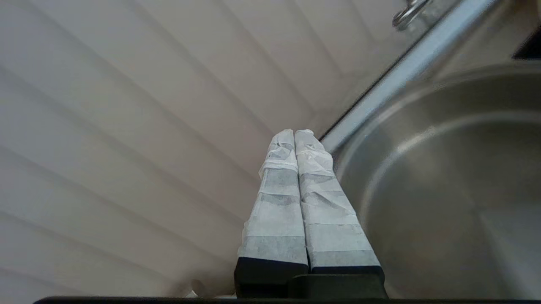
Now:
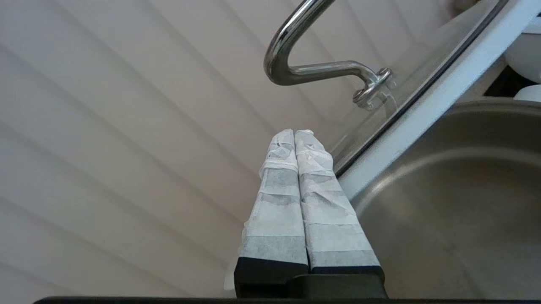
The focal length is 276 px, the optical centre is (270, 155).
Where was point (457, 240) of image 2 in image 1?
[483, 201]
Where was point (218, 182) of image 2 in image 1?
[242, 140]
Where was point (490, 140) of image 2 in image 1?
[531, 102]
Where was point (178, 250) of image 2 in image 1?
[201, 207]
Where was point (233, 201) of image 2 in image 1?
[255, 160]
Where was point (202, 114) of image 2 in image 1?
[228, 69]
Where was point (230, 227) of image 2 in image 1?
[252, 186]
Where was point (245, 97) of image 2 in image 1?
[272, 51]
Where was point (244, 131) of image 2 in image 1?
[270, 88]
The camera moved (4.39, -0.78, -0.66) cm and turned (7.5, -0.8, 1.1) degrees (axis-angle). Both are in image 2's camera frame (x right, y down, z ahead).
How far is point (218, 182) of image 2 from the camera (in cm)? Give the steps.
In image 1: (242, 140)
Lens distortion: small
Corrected for the turn = (242, 140) rotated by (-7.5, 0.8, -1.1) degrees = (246, 177)
Disparity in x = 246 − 218 = 28 px
Pixels from centre = 246 − 270 = -24 px
Depth = (focal length × move right − pixels from centre × move ahead) / disparity = (276 × 4.39 − (-24) × (-0.66)) / 28 = (1211.64 − 15.84) / 28 = 1195.8 / 28 = 42.7 cm
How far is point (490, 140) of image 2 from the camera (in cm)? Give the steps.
In image 1: (531, 102)
Lens distortion: small
Corrected for the turn = (531, 102) rotated by (-7.5, 0.8, -1.1) degrees = (533, 133)
Disparity in x = 533 − 490 = 43 px
Pixels from centre = 533 − 270 = 263 px
Depth = (focal length × move right − pixels from centre × move ahead) / disparity = (276 × 4.39 − 263 × (-0.66)) / 43 = (1211.64 − (-173.58)) / 43 = 1385.22 / 43 = 32.2 cm
